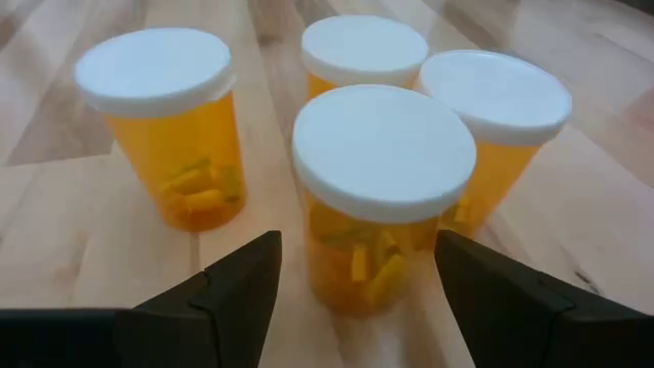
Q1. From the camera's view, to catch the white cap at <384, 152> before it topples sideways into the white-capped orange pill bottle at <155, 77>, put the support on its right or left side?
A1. left

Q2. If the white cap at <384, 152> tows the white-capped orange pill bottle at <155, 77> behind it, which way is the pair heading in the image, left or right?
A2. right

